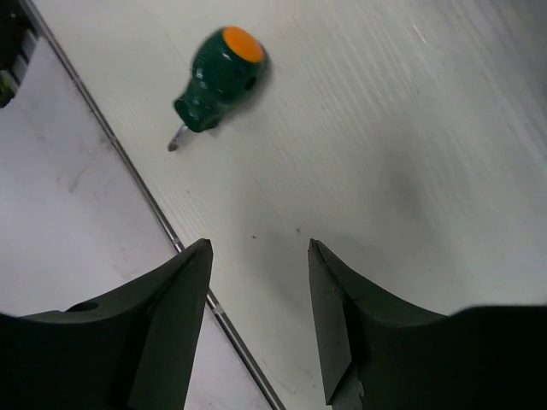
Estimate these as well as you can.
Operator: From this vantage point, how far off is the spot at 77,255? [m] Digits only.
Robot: 0.350
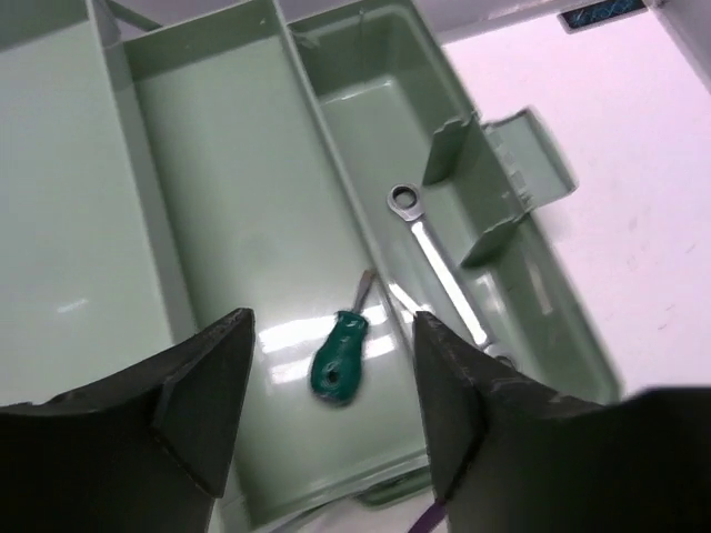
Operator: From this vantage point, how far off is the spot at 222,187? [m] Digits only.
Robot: 0.342
